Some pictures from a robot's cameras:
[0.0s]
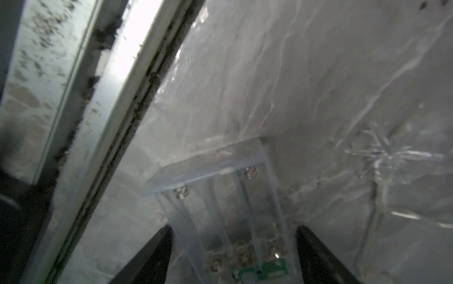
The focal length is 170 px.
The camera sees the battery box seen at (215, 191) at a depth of 87 millimetres.
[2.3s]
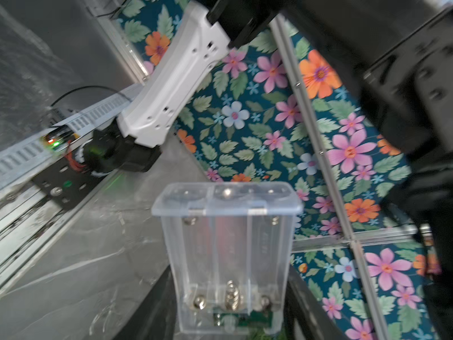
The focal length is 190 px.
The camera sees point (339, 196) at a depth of 651 millimetres.
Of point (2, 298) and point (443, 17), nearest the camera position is point (443, 17).
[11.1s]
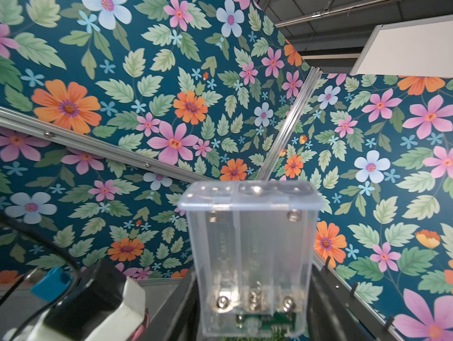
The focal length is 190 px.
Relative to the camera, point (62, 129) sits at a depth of 487 millimetres.
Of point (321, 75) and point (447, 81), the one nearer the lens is point (447, 81).
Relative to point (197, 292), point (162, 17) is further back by 399 millimetres.
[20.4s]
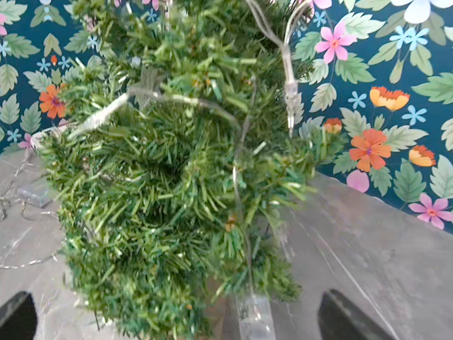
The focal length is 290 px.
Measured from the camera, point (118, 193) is 161 millimetres away.
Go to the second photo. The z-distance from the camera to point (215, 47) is 235 millimetres.
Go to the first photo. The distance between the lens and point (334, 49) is 68 millimetres.
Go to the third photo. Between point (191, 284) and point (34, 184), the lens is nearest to point (191, 284).
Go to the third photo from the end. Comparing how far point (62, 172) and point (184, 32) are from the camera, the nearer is point (184, 32).
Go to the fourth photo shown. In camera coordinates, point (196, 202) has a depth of 162 millimetres.
